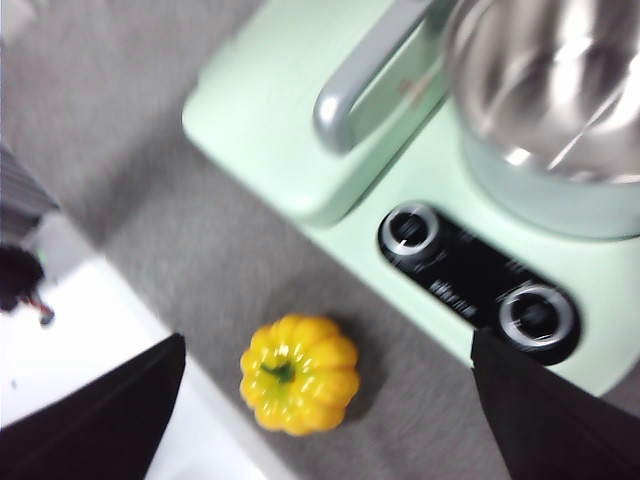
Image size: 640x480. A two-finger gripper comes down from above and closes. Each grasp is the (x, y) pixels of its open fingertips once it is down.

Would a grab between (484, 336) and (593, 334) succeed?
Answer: Yes

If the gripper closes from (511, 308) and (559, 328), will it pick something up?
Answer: No

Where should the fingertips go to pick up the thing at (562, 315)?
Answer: [[485, 296], [588, 342]]

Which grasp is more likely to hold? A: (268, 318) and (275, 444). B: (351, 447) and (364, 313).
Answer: A

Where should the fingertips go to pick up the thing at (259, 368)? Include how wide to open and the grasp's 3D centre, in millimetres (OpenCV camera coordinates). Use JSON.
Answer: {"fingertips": [[295, 439], [314, 311]], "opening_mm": 90, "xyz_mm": [-17, 98, 328]}

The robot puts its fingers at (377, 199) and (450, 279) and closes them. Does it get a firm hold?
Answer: Yes

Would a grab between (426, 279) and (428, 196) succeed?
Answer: No

